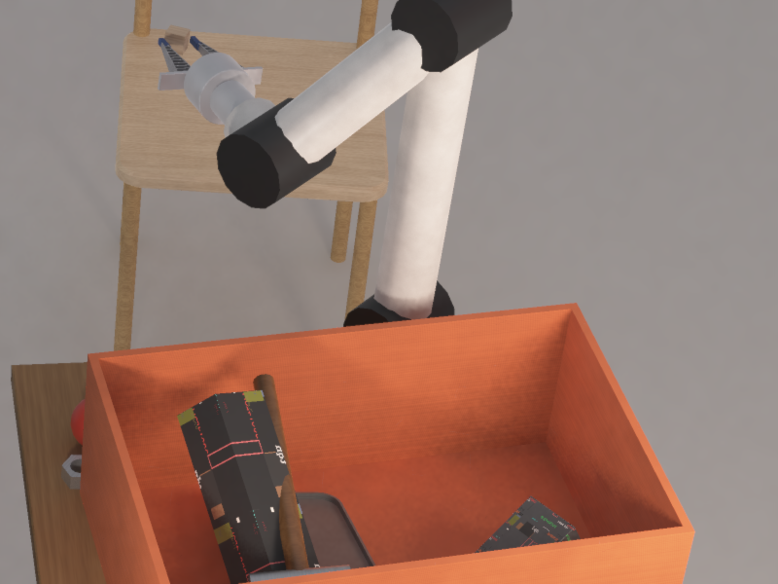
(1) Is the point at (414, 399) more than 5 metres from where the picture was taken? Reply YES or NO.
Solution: NO.
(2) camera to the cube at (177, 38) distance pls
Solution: Approx. 3.54 metres.
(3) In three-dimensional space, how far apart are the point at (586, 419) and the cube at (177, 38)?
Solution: Approx. 0.69 metres.
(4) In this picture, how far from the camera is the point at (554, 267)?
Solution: Approx. 5.26 metres.
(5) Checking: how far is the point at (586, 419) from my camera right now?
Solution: Approx. 3.45 metres.
